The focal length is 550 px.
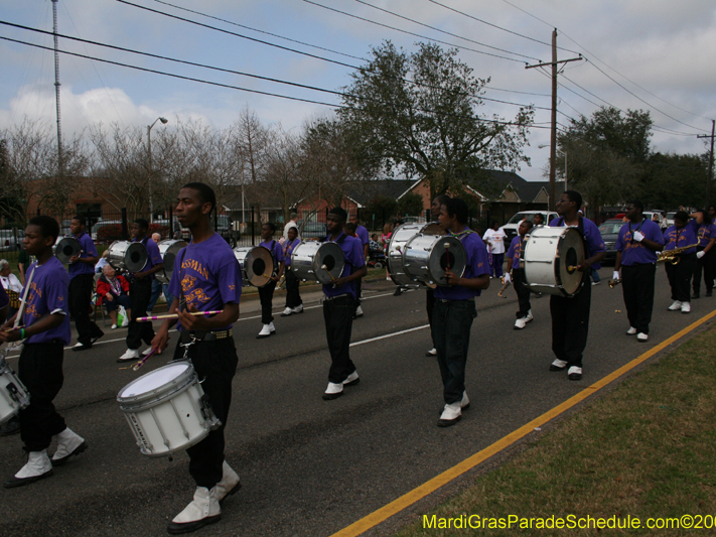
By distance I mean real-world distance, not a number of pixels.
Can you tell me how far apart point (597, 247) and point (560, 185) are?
198 ft

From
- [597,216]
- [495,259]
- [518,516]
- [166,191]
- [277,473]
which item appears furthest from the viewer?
[597,216]

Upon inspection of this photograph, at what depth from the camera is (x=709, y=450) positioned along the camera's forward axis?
420 cm

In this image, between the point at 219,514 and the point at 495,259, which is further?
the point at 495,259

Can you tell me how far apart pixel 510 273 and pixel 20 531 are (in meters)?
8.32

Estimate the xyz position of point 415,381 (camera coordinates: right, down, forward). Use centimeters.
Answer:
(68, 134, 659)

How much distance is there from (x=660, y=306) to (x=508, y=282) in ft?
13.5

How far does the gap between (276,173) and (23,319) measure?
27391mm

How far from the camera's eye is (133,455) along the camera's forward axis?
15.2 ft

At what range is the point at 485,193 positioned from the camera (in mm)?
35310

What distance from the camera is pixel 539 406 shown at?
556 cm

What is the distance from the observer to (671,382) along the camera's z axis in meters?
5.87

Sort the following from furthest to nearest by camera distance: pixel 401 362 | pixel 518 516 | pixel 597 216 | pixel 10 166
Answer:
pixel 597 216 → pixel 10 166 → pixel 401 362 → pixel 518 516

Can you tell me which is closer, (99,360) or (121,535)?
(121,535)

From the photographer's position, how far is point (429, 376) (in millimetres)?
6789

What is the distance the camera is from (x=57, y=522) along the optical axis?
357 cm

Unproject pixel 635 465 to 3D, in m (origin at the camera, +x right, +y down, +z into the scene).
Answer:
(1.97, 1.40, 3.99)

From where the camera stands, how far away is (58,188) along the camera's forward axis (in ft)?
80.4

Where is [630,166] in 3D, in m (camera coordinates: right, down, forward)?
(30.57, -11.41, 62.98)

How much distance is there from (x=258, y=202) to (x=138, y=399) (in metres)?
31.6

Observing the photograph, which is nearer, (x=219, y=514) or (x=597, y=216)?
(x=219, y=514)

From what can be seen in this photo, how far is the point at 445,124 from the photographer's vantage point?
33.3m

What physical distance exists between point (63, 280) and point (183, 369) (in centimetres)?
164
